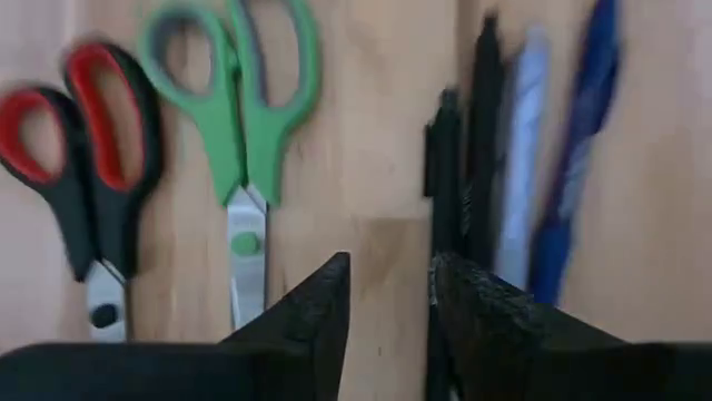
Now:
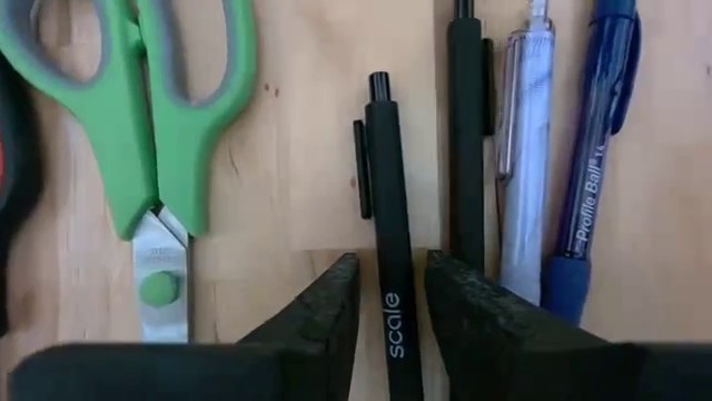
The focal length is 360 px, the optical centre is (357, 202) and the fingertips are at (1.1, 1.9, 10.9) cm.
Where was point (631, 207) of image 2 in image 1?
[612, 191]
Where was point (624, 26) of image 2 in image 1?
[605, 49]
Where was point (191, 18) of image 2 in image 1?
[274, 51]
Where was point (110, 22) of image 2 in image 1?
[218, 51]
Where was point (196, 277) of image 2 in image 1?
[272, 236]
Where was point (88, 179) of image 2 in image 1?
[198, 167]
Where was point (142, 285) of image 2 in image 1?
[233, 240]
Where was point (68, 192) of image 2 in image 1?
[183, 175]
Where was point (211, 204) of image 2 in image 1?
[284, 183]
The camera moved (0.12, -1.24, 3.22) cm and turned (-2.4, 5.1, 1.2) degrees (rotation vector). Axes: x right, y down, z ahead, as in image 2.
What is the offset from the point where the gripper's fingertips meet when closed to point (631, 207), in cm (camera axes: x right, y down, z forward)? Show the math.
Match in image 1: (612, 191)
Lens distortion: small
Corrected for the turn = (612, 191) rotated by (2.4, -5.1, -1.2) degrees = (567, 172)
Shift in x = 567 - 631 = -64 px
Pixels from centre = 567 - 357 = 210 px
Depth = (focal length × move right - pixels from centre × move ahead) / shift = (360 × 0.12 - 210 × 3.22) / (-64) = (43.2 - 676.2) / (-64) = -633 / (-64) = 9.9 cm
Right of the camera = (x - centre x) × depth / focal length = (631 - 357) × 9.9 / 360 = 7.5 cm
Down from the camera = (y - centre y) × depth / focal length = (207 - 202) × 9.9 / 360 = 0.1 cm
From the fingertips = (right, down, depth) - fingertips = (7.5, 0.1, 9.9) - (1.1, 1.9, 10.9) = (6.4, -1.8, -1.0) cm
Between the fingers? no
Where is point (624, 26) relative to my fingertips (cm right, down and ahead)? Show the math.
Match in image 1: (605, 49)
Lens distortion: small
Corrected for the turn = (605, 49) rotated by (2.4, -5.1, -1.2) degrees = (561, 35)
Shift in x = 561 - 624 = -63 px
Pixels from centre = 561 - 357 = 204 px
Depth = (focal length × move right - pixels from centre × move ahead) / shift = (360 × 0.12 - 204 × 3.22) / (-63) = (43.2 - 656.88) / (-63) = -613.68 / (-63) = 9.7 cm
Right of the camera ≈ 7.4 cm
Down from the camera ≈ -4.8 cm
From the fingertips = (right, down, depth) - fingertips = (7.4, -4.8, 9.7) - (1.1, 1.9, 10.9) = (6.3, -6.7, -1.2) cm
Between the fingers? no
